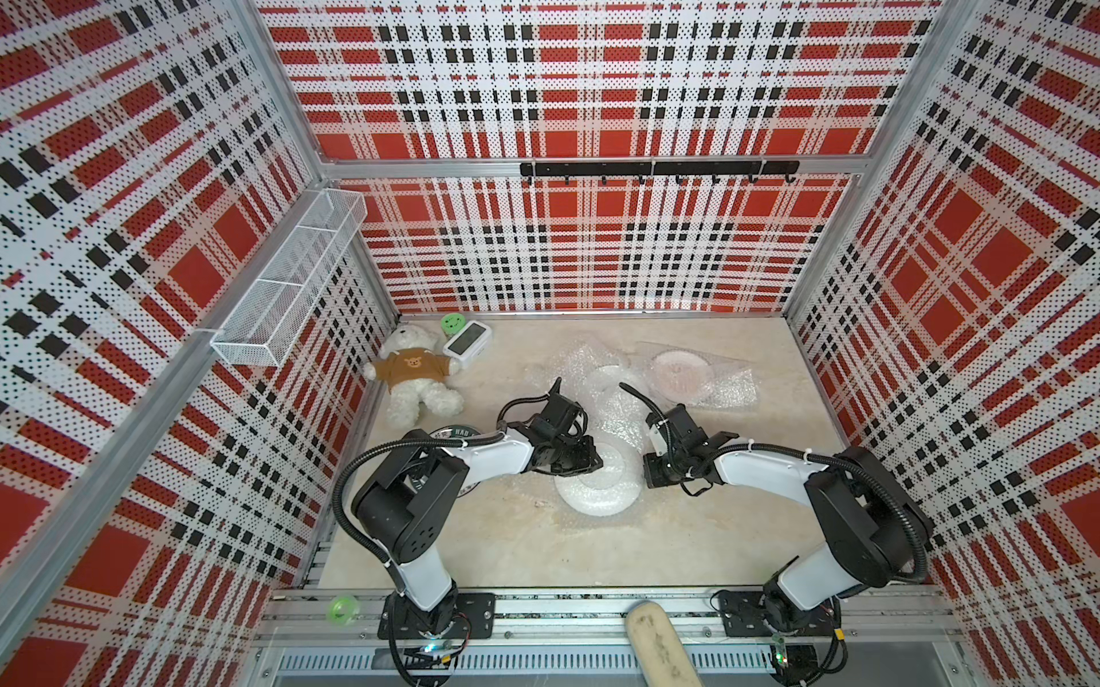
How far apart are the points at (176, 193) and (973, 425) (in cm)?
129.1
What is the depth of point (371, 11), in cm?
71.8
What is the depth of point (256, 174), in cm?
75.4
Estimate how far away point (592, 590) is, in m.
0.782
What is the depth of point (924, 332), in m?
0.805
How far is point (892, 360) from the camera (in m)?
0.885
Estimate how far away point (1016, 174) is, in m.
0.635
